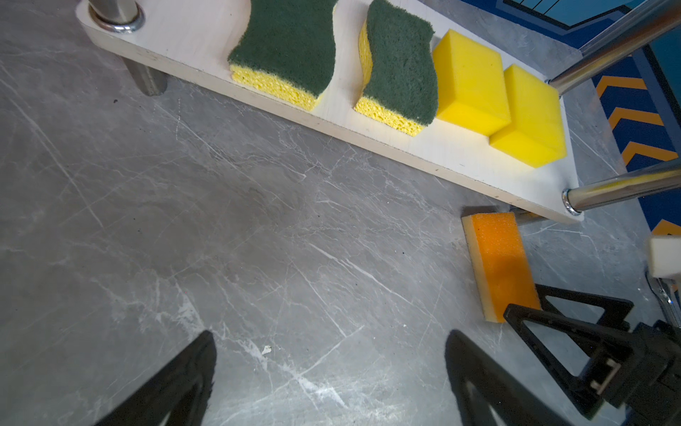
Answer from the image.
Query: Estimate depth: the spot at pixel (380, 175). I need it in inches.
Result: 11.1
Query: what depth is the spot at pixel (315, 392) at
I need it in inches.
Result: 8.0
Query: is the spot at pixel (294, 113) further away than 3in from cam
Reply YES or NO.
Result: YES
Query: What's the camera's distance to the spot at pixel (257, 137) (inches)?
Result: 9.6
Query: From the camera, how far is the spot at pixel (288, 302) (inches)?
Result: 8.4
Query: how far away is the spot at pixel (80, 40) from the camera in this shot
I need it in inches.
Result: 8.4
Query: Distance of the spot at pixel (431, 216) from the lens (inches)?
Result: 11.5
